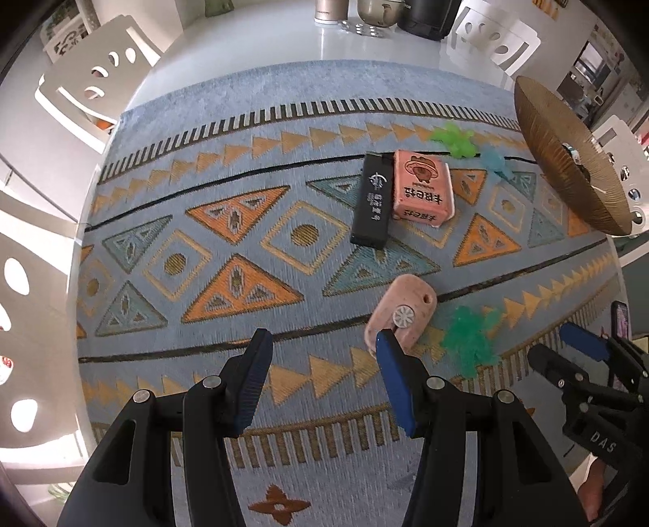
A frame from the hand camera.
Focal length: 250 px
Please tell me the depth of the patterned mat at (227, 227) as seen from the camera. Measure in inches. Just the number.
6.7
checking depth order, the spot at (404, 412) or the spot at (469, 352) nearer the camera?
spot at (404, 412)
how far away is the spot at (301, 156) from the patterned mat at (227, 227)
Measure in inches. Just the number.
3.3
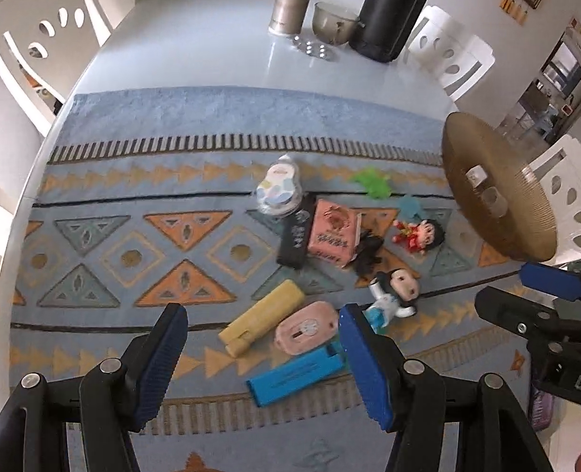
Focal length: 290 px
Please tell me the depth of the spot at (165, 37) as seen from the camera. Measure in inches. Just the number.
16.5
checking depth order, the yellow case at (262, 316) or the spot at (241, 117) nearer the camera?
yellow case at (262, 316)
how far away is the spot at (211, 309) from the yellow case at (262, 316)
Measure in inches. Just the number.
1.7
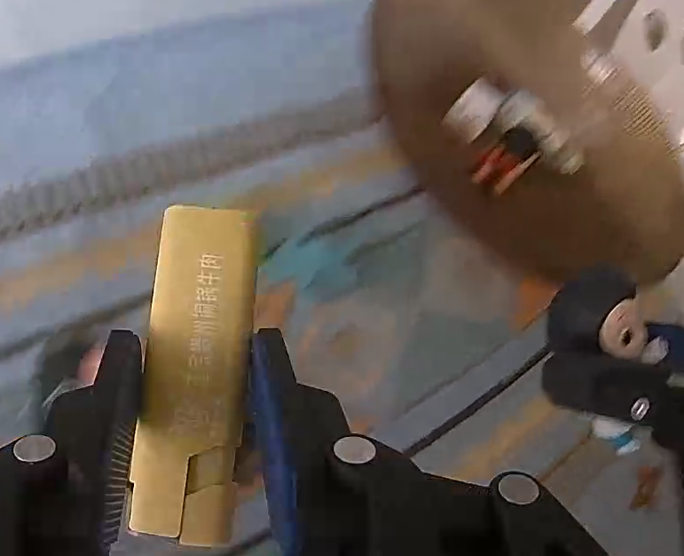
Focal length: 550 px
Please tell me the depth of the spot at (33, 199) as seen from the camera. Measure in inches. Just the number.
10.0
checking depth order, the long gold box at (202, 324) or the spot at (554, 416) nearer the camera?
long gold box at (202, 324)
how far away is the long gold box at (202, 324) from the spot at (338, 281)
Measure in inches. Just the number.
7.1
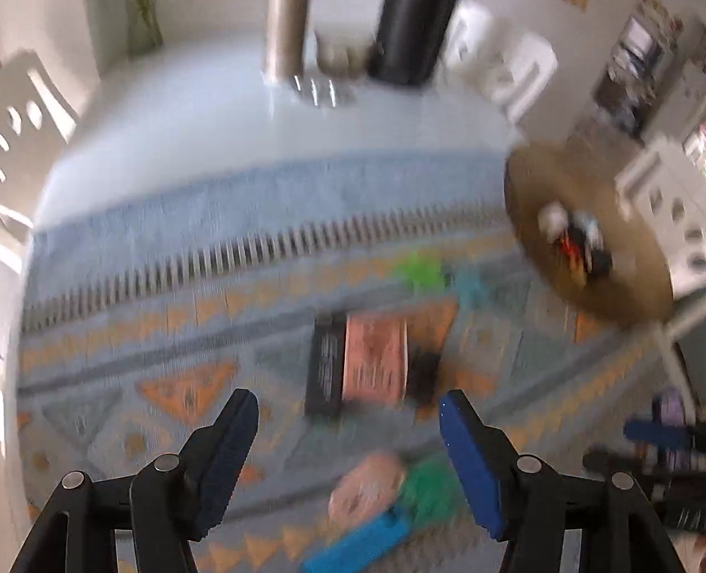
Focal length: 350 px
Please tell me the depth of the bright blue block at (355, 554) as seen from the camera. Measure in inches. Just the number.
6.7
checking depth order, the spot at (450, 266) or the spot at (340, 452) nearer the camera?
spot at (340, 452)
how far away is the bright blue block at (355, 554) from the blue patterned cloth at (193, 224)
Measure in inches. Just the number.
12.2
